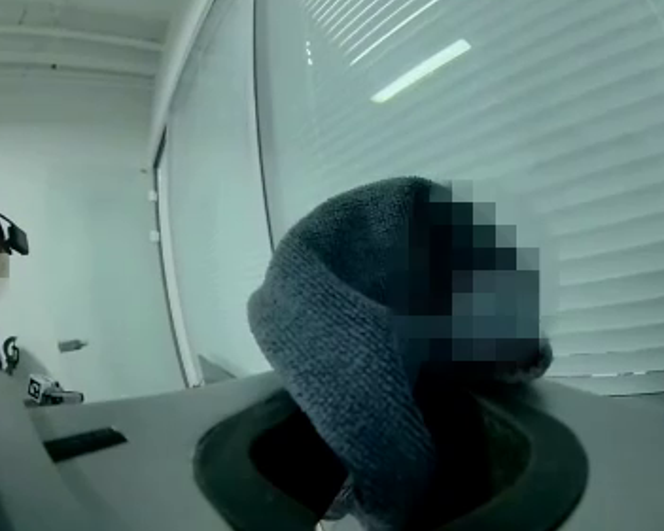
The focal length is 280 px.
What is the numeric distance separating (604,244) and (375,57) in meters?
0.354

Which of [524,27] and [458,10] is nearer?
[524,27]

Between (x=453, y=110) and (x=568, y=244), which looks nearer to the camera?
(x=568, y=244)

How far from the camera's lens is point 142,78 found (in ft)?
7.423

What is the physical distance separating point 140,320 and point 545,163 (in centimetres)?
278.2

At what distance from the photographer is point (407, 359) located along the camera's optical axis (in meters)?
0.083

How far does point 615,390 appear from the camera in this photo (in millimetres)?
176

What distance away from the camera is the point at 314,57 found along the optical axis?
0.417 metres

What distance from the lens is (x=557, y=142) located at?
0.181 metres

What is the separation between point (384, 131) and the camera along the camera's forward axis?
332mm

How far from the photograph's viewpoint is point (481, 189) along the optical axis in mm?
246

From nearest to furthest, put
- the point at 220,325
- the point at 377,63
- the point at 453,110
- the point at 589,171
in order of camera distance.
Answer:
the point at 589,171, the point at 453,110, the point at 377,63, the point at 220,325

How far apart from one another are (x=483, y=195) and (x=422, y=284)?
20.8 cm

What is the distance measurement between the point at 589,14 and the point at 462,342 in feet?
0.968

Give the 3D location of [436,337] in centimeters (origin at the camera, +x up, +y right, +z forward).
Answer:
(-2.3, 3.1, 8.4)

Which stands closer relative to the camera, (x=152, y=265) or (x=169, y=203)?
(x=169, y=203)

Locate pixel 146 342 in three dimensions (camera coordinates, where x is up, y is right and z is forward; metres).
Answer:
(-0.669, -1.537, 2.273)

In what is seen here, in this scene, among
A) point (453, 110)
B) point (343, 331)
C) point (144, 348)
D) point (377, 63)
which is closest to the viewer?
point (343, 331)

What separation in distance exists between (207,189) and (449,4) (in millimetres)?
901

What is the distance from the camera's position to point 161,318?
233.0 cm

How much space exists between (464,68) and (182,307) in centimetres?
167.8

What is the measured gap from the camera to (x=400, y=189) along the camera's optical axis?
96 millimetres

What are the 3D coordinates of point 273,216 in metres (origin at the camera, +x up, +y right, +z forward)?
(0.098, -0.121, 0.583)
